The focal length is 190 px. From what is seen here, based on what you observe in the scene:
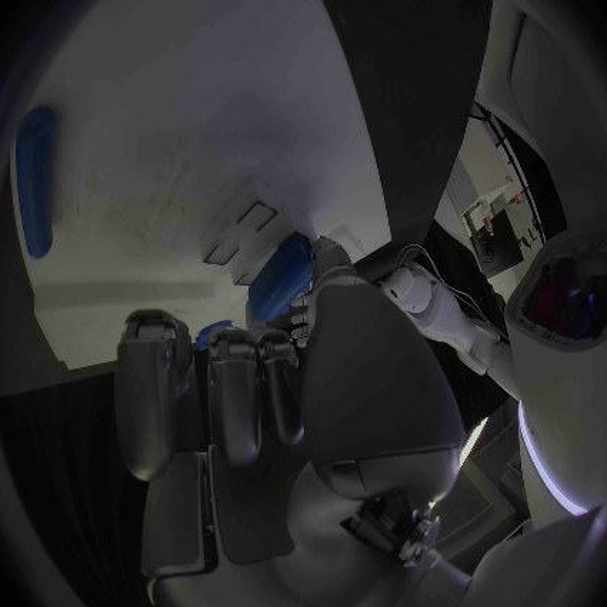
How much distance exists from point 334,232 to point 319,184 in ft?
0.269

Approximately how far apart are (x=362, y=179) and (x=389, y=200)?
7.3 cm

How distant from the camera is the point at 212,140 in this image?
67 mm

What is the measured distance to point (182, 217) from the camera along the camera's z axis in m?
0.095

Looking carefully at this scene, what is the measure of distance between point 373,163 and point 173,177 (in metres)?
0.132

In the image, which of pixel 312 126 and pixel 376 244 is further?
pixel 376 244

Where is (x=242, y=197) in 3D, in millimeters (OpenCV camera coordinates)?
(-36, -50, 103)

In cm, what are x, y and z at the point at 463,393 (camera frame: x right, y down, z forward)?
(112.9, 50.6, 101.8)

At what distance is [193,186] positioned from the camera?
82 millimetres

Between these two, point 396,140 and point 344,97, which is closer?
point 344,97

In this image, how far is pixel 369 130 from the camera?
0.315ft

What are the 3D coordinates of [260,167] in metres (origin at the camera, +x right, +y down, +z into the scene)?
(-0.023, -0.058, 0.093)

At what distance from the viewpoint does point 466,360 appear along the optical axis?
424mm

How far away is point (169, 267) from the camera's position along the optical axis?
12.5 cm

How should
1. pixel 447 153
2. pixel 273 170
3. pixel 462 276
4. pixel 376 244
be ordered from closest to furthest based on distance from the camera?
pixel 273 170, pixel 447 153, pixel 376 244, pixel 462 276

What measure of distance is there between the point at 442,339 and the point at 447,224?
1091 millimetres

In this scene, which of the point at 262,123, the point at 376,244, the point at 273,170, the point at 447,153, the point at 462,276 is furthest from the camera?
the point at 462,276

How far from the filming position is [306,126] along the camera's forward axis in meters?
0.080

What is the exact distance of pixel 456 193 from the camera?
1.046 metres

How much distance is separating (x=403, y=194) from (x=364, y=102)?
14.5 cm

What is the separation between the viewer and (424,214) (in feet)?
0.942

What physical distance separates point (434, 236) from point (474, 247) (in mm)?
381
